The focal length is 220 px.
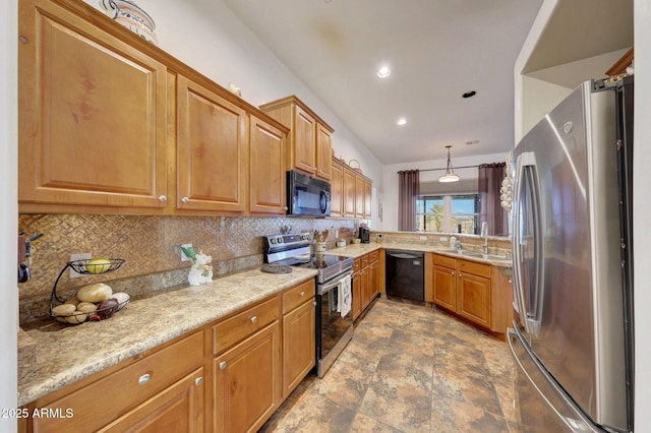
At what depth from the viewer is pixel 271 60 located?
7.33ft

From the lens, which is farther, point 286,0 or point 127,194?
point 286,0

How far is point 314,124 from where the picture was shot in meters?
2.24

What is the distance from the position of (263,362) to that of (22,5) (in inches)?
69.7

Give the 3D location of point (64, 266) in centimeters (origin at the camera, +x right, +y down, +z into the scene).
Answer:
(-118, 23, 99)

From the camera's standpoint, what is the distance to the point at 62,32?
785 mm

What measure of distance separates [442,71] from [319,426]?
134 inches

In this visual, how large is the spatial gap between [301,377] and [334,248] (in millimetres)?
2007

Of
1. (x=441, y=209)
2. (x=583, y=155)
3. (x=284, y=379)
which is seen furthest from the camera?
(x=441, y=209)

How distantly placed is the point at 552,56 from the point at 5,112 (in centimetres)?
256

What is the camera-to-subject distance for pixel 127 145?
3.12ft

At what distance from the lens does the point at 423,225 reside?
20.2 feet

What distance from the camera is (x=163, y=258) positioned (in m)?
1.35

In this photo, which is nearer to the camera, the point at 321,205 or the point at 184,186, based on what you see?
the point at 184,186

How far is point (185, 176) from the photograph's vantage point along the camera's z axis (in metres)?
1.16

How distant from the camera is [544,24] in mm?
1299

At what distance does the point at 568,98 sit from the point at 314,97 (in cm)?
271

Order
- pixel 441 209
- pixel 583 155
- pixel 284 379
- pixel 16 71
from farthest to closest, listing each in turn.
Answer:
1. pixel 441 209
2. pixel 284 379
3. pixel 583 155
4. pixel 16 71

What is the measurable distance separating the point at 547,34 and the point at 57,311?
2.85 meters

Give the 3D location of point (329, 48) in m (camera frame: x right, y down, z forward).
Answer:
(0.03, -1.63, 2.12)

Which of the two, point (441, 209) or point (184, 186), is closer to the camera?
point (184, 186)

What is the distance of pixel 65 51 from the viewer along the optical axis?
79 cm

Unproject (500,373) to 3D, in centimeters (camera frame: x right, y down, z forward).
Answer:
(155, 139, 193)
